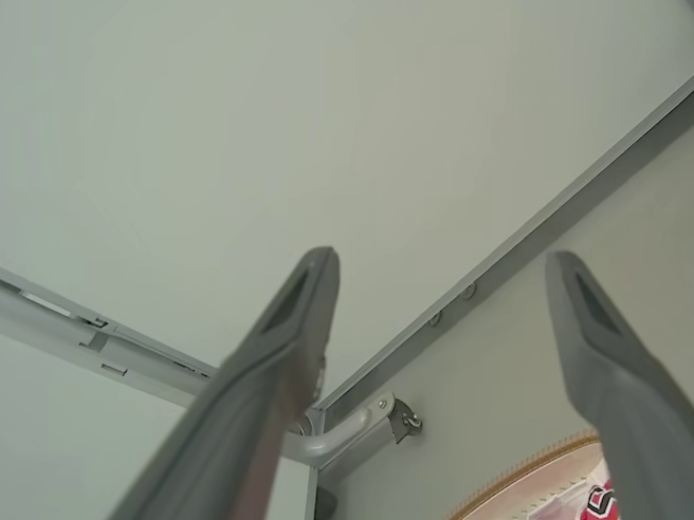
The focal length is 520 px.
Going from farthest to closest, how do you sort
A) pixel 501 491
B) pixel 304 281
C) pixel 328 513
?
pixel 328 513 > pixel 501 491 > pixel 304 281

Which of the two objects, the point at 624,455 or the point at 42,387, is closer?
the point at 624,455

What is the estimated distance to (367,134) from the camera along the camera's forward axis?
723 millimetres

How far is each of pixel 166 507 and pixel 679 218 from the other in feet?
2.412

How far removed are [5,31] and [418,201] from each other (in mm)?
568

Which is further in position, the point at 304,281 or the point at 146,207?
the point at 146,207

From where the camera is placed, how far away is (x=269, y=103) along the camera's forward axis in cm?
70.7

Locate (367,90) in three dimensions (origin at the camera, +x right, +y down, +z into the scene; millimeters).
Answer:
(28, -227, 685)

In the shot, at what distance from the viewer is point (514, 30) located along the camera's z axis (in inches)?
24.46

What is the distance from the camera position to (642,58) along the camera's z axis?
2.048 feet

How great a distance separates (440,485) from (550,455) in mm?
365

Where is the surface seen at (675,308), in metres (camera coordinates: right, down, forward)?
(0.395, 0.060, 0.581)

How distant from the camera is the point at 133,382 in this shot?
87.2cm

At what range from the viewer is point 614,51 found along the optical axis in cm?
62.3

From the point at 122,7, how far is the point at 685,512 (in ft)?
2.428

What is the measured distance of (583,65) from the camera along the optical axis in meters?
0.637

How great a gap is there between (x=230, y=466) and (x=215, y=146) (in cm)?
72.1

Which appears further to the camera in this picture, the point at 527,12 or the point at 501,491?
the point at 527,12

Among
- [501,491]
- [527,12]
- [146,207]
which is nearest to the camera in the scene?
[501,491]

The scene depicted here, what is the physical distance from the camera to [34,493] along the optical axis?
2.298 ft

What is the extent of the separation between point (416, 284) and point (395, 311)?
0.069 meters

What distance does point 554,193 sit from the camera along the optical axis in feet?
2.487

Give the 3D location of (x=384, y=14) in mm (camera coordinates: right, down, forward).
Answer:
(46, -305, 625)
